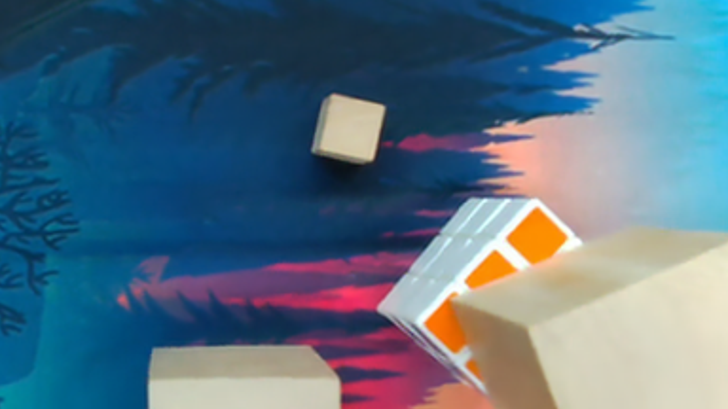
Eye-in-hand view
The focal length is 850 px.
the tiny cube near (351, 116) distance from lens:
299 millimetres.
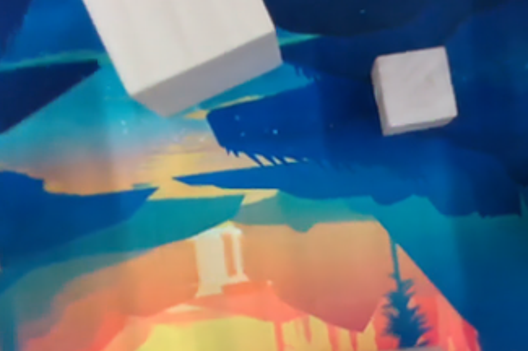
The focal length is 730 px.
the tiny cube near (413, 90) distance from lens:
303 millimetres.
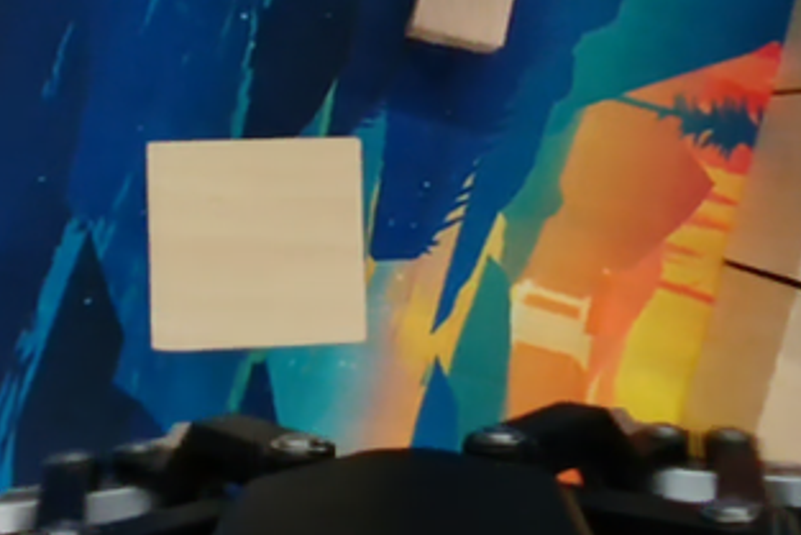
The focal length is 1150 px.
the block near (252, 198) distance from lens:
329 millimetres.
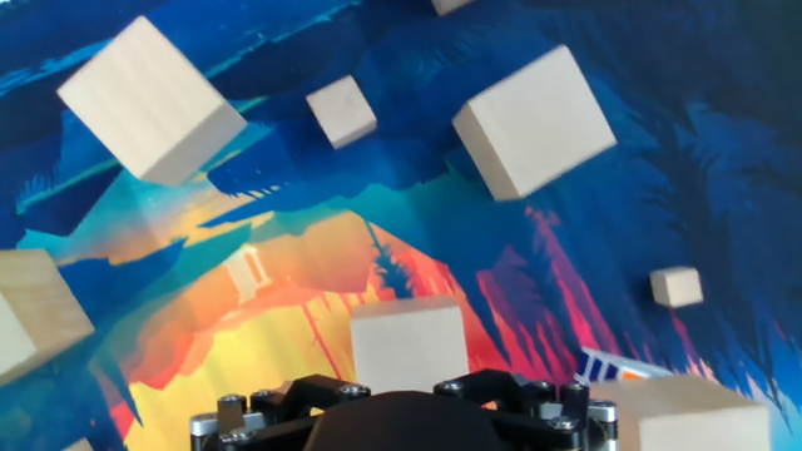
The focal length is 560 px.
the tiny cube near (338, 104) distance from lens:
323 millimetres.
